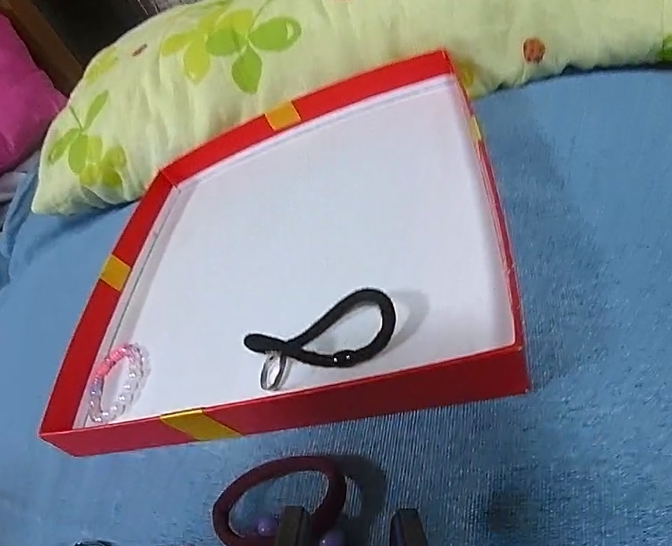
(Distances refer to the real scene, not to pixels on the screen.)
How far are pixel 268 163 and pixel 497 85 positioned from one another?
7.21 inches

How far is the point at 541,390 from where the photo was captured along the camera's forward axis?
0.535 feet

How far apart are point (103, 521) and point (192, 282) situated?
0.158 m

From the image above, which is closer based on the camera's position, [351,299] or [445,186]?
[351,299]

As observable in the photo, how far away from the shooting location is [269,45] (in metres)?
0.365

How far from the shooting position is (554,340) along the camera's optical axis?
176 millimetres

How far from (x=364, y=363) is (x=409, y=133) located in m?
0.176

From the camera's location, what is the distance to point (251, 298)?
0.265 meters

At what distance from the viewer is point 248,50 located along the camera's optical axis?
0.374 m

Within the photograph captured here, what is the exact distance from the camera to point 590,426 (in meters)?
0.146

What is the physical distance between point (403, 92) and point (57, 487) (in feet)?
1.185

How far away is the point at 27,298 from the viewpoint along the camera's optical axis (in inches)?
19.18

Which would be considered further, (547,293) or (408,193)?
(408,193)

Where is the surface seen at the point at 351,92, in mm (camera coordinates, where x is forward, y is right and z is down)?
(358, 11, -142)

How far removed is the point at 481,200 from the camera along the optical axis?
0.784ft

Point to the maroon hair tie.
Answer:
(278, 497)

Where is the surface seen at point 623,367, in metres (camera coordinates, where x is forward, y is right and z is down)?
(0.155, 0.107, 0.030)

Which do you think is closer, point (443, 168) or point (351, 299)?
point (351, 299)
